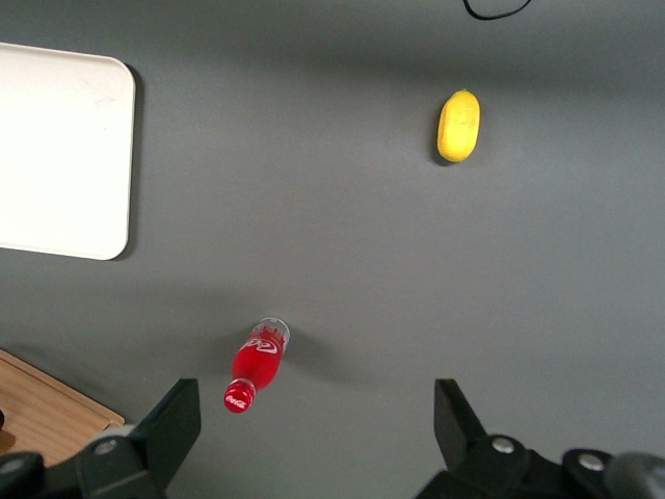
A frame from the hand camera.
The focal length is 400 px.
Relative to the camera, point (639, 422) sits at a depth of 60 cm.
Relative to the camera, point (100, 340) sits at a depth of 58 cm.
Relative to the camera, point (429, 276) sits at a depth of 57 cm.
